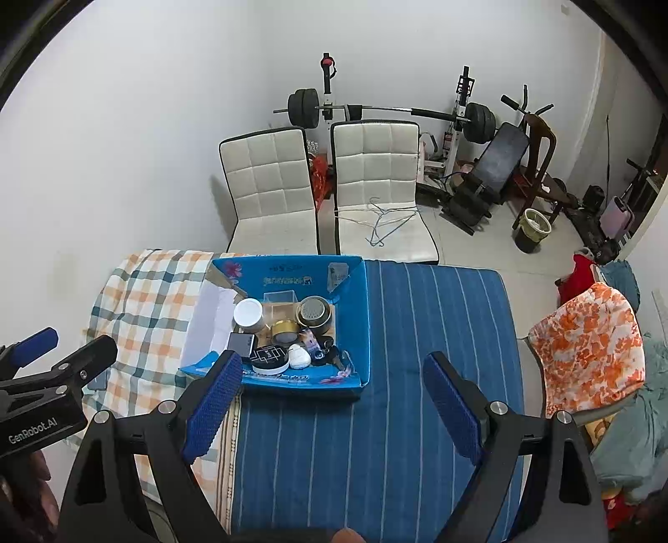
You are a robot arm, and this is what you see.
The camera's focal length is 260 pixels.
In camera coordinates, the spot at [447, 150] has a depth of 174 cm.
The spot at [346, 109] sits 148 cm from the camera.
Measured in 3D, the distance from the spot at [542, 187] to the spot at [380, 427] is 199 cm.
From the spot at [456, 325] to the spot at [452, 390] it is 49 cm.
